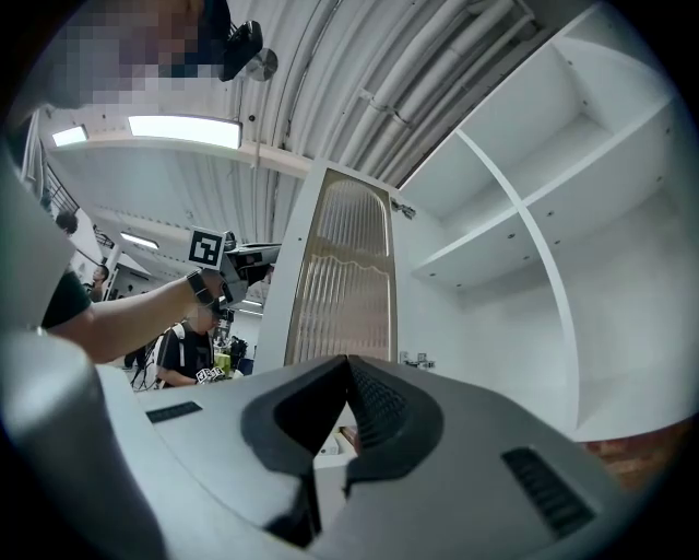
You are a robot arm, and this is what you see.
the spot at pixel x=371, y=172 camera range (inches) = 40
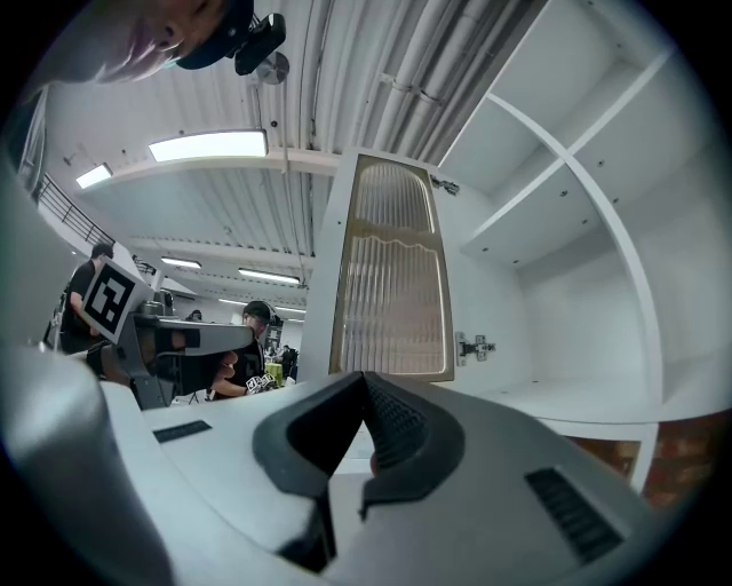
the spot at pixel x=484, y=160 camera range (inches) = 15
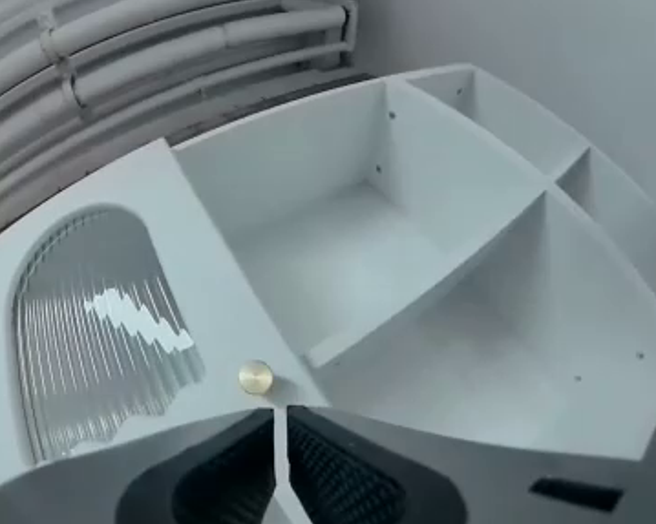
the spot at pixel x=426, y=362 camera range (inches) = 17
